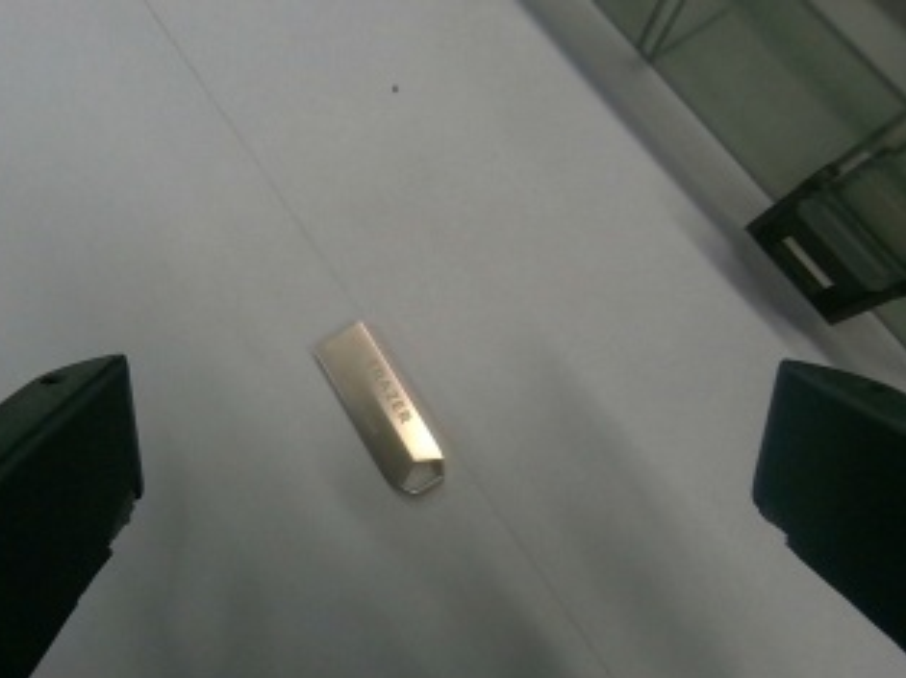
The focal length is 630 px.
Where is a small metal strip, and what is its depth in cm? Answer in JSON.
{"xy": [379, 405], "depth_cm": 13.5}
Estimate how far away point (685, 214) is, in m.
0.140
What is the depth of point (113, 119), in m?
0.154
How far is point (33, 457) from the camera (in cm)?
6.4
